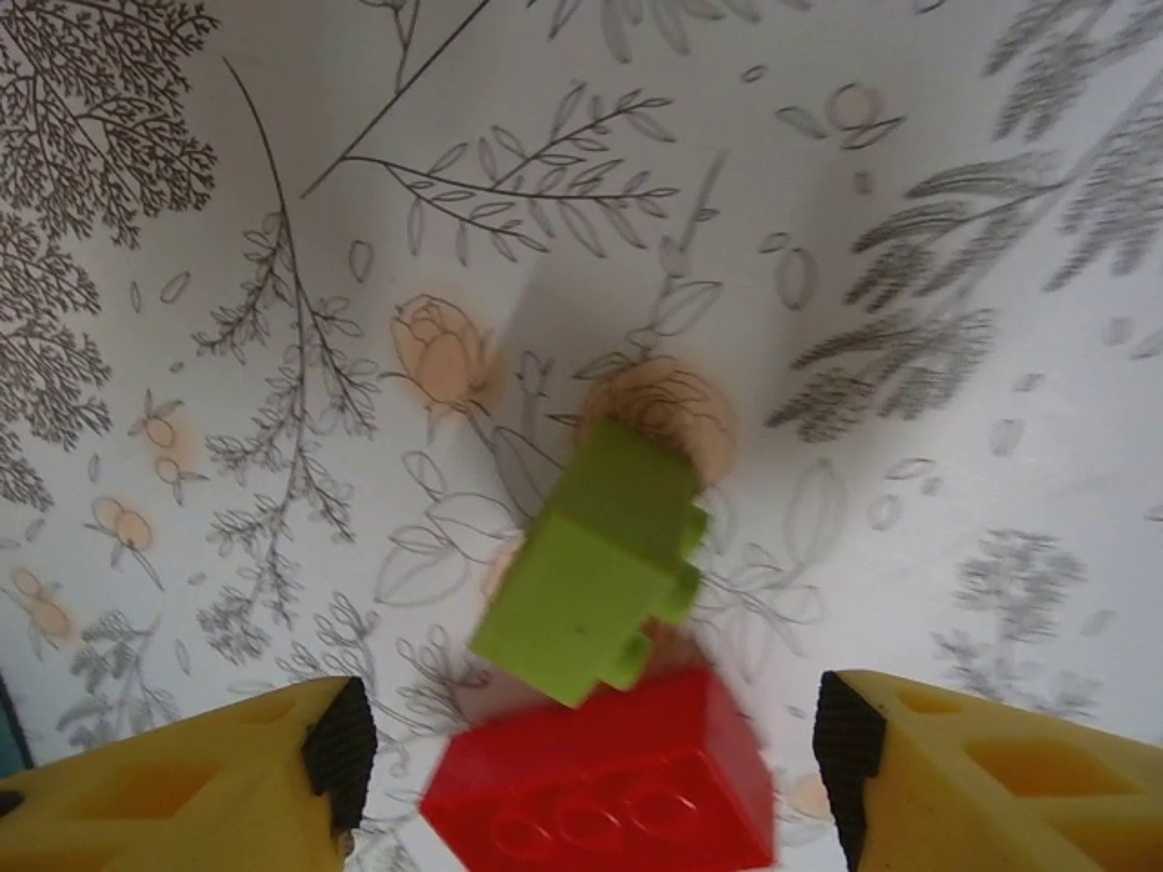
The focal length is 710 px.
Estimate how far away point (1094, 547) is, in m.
0.11
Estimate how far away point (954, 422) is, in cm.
10.8
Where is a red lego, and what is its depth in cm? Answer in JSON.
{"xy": [609, 800], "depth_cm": 12.9}
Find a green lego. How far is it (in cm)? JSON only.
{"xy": [591, 565], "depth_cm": 9.6}
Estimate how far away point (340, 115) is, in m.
0.11
